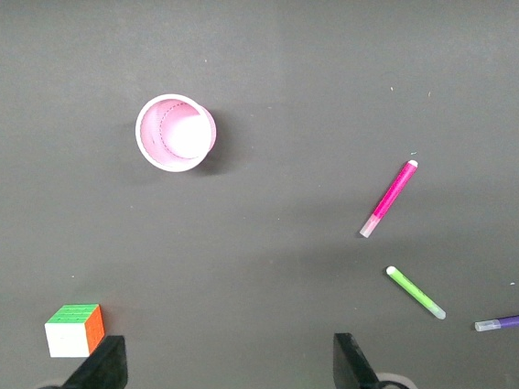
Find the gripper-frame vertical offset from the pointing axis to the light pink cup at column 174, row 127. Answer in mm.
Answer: 168 mm up
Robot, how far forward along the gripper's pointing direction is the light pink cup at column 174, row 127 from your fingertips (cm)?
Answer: about 35.4 cm
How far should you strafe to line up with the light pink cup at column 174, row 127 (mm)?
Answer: 103 mm to the left
